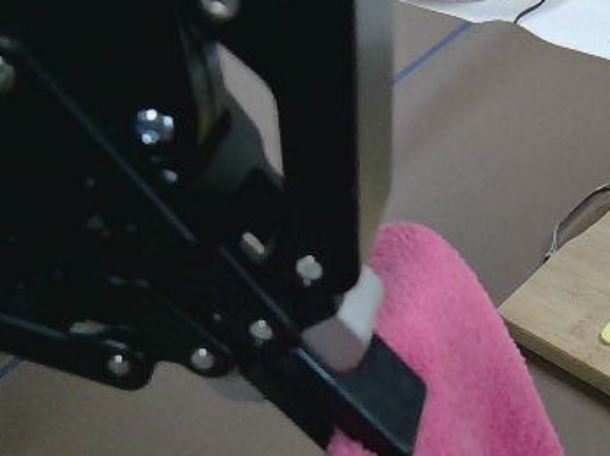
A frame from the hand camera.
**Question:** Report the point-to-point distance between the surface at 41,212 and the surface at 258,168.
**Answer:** About 4.1 centimeters.

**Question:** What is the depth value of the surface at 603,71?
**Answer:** About 69.6 centimeters.

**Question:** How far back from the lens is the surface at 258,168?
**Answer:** About 16.3 centimeters.

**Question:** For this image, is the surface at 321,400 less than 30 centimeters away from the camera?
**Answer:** Yes.

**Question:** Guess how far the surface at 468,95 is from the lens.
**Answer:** About 70.9 centimeters.

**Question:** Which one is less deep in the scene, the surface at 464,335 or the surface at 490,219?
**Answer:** The surface at 464,335.

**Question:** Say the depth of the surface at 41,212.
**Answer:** About 15.9 centimeters.

